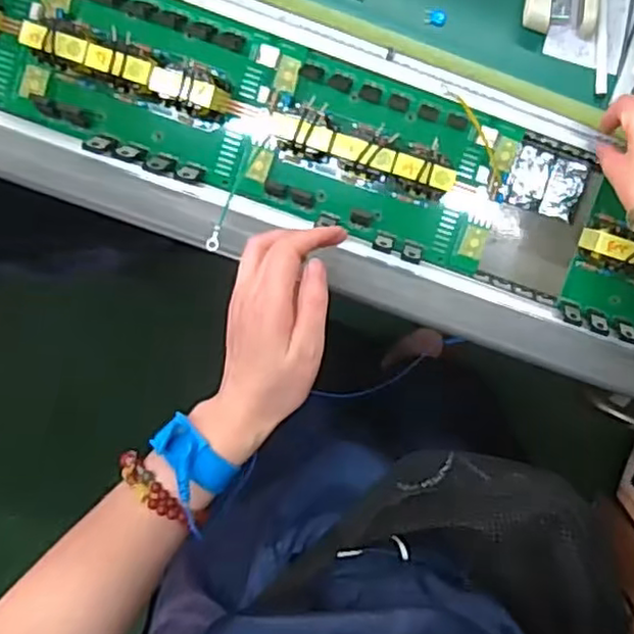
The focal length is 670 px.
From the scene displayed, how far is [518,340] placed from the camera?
0.51 meters

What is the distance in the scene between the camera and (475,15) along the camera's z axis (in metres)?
0.47

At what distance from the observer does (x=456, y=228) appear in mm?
514

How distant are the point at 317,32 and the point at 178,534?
13.97 inches

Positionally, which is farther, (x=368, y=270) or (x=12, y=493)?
(x=12, y=493)

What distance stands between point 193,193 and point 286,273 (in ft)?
0.53

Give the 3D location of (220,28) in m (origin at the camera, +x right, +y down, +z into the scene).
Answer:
(-0.072, -0.223, 0.507)

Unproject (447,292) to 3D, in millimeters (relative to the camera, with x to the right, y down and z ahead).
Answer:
(106, -21, 519)

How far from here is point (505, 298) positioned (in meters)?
0.52

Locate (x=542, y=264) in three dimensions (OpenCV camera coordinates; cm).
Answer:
(22.5, -5.3, 63.3)

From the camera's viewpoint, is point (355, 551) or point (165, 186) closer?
point (355, 551)

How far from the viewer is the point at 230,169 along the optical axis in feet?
1.73

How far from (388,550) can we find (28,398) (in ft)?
4.63

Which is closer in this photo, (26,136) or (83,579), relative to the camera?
(83,579)

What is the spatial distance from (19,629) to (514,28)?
0.48 metres

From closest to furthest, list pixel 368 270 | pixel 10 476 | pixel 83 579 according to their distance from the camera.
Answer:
1. pixel 83 579
2. pixel 368 270
3. pixel 10 476

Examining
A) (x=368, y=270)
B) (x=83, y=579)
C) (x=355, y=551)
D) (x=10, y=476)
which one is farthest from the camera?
(x=10, y=476)

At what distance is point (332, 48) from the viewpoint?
1.620 feet

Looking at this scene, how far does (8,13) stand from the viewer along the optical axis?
523 mm

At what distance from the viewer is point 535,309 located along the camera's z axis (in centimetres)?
51.7

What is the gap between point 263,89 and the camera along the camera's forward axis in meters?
0.51

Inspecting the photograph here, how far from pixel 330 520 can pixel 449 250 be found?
0.720ft

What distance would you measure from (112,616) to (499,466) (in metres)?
0.29
